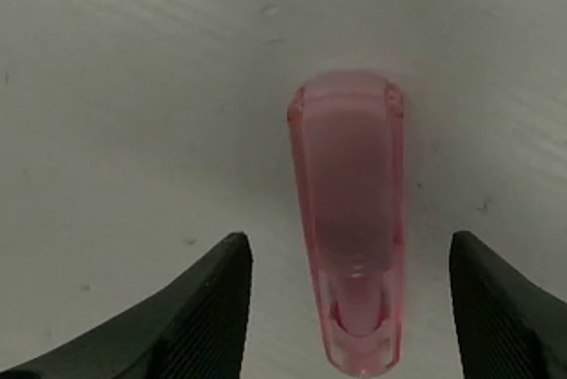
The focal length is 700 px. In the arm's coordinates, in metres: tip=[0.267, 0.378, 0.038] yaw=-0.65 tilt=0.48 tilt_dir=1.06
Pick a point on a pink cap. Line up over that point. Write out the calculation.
Pink cap: pixel (346, 113)
Spot straight below the gripper: (356, 198)
Offset right in the picture ~ -0.002 m
Offset up in the picture ~ 0.022 m
Picture right, in the arm's axes = (cos(yaw), sin(yaw)) = (cos(-0.65), sin(-0.65)) = (0.796, -0.605)
Picture up, in the arm's axes = (-sin(yaw), cos(yaw)) = (0.605, 0.796)
Move = offset right * picture right + offset up * picture up = -0.002 * (0.796, -0.605) + 0.022 * (0.605, 0.796) = (0.012, 0.019) m
Target = tip + move = (0.267, 0.378) + (0.012, 0.019) = (0.279, 0.397) m
Distance to move = sqrt(0.012**2 + 0.019**2) = 0.022 m
Lined up to begin with (within 0.02 m)? 0.022 >= 0.02, so no
